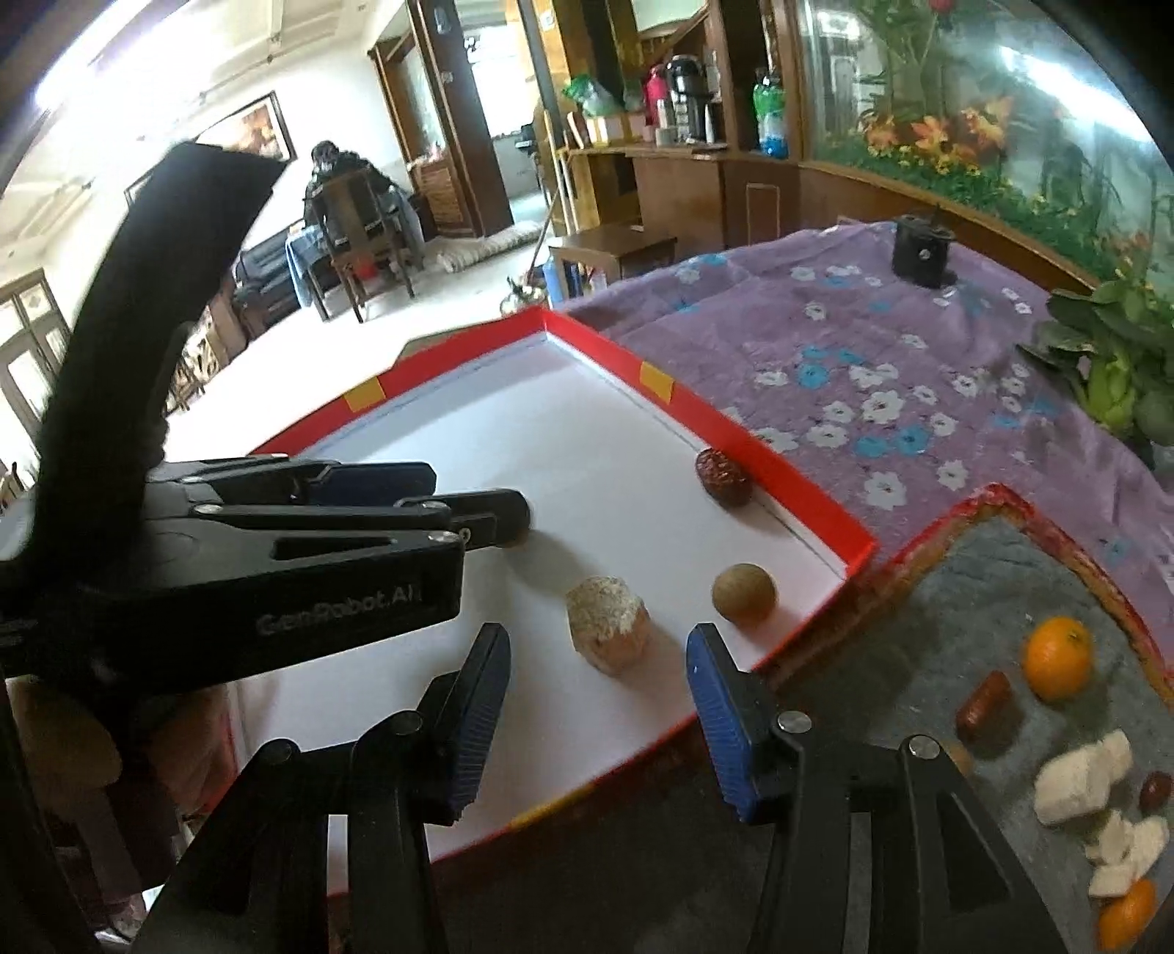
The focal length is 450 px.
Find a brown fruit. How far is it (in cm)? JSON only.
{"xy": [743, 594], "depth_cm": 14.3}
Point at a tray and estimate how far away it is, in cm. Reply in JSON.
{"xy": [527, 402], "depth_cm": 25.1}
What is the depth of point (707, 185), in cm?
108.9
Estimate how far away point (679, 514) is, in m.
0.188
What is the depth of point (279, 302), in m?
2.931
